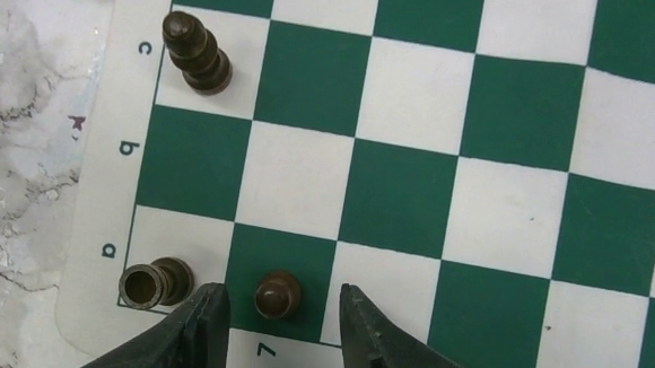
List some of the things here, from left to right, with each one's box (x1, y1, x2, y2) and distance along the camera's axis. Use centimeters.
brown chess piece: [119, 257, 194, 309], 15.2 cm
brown chess piece: [163, 11, 233, 95], 14.4 cm
brown chess piece: [254, 271, 302, 319], 15.0 cm

